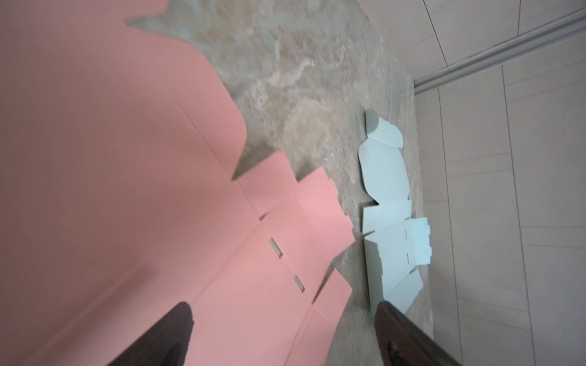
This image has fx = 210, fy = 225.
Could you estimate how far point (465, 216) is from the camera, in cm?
The camera is 53.2 cm from point (465, 216).

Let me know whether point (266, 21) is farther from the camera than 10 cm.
yes

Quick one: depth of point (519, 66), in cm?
I'd estimate 47.4 cm.

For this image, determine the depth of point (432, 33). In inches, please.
It's 17.6 in away.

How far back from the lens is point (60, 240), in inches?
About 3.6 in.

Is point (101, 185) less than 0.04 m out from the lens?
no

